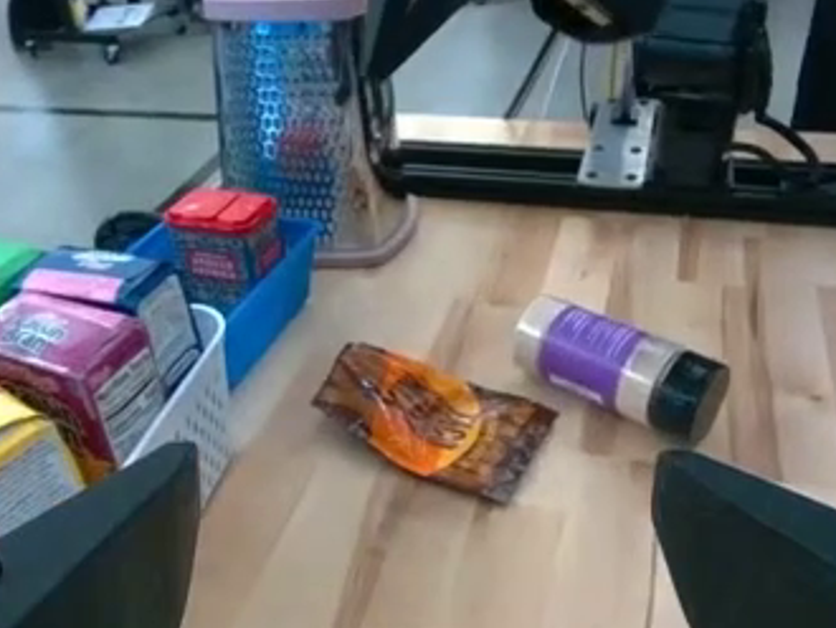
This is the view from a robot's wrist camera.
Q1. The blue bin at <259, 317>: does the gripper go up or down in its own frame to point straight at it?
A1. down

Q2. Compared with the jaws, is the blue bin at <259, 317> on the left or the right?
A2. left

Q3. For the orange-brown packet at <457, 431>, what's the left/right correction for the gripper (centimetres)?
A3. right: 4

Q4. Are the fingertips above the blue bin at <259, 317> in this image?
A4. no

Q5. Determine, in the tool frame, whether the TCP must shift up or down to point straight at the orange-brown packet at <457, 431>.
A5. down

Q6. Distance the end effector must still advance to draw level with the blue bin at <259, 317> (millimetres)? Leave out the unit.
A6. 391

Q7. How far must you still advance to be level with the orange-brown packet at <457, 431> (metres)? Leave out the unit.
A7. 0.31

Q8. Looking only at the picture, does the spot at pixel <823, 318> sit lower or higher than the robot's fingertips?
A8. higher

